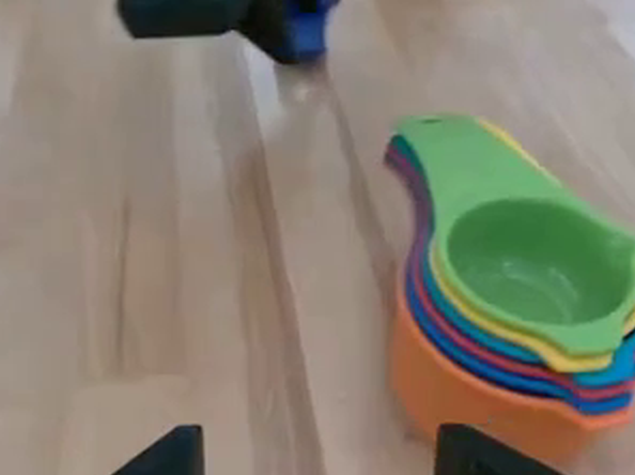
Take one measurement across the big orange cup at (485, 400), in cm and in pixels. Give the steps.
Real span ≈ 6.8 cm
Edge pixels: (390, 349), (579, 451)
Apparent span = √((579 − 390)² + (451 − 349)²) = 215 px
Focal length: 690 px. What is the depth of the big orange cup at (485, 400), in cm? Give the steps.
Depth = focal length × real span ÷ apparent span = 690 × 6.8 ÷ 215 = 21.8 cm
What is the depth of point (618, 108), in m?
0.385
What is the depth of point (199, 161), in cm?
36.0
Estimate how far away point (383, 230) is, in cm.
32.4
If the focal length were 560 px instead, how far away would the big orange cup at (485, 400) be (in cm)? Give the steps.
Depth = focal length × real span ÷ apparent span = 560 × 6.8 ÷ 215 = 17.7 cm
